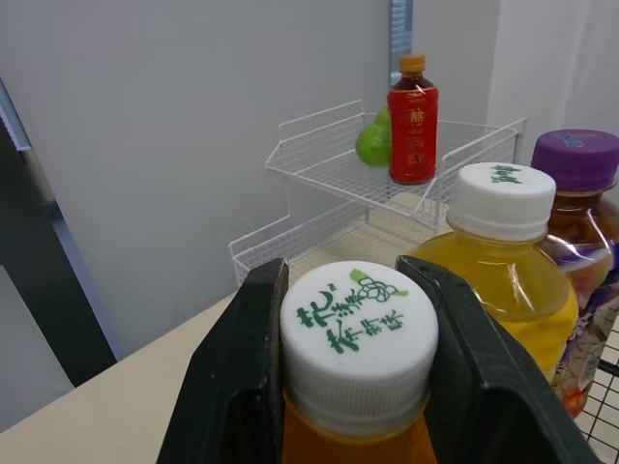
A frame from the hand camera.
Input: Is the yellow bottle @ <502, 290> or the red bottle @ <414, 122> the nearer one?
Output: The yellow bottle
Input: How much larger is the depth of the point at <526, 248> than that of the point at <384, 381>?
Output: 4.8cm
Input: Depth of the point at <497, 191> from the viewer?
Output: 10.3cm
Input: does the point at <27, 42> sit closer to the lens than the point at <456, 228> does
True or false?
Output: False
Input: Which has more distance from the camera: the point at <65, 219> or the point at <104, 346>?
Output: The point at <104, 346>
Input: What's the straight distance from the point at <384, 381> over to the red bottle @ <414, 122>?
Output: 35.2cm
